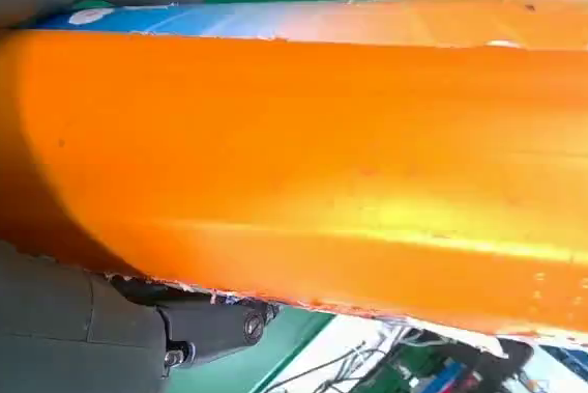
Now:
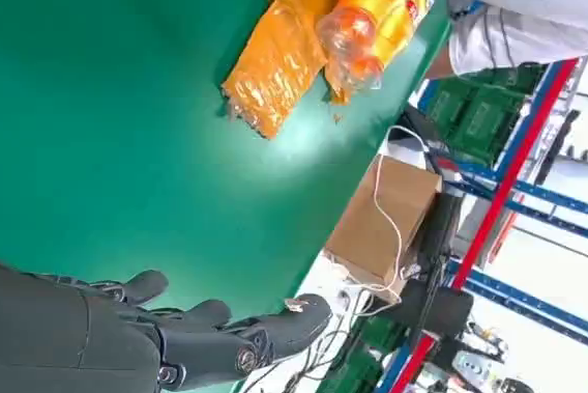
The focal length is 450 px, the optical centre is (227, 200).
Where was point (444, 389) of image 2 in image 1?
out of view
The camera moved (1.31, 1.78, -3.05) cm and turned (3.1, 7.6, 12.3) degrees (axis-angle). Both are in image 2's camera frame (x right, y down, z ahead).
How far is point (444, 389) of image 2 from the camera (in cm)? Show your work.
Same point in image 1: out of view, so can't triangulate
Depth ≈ 386.7 cm
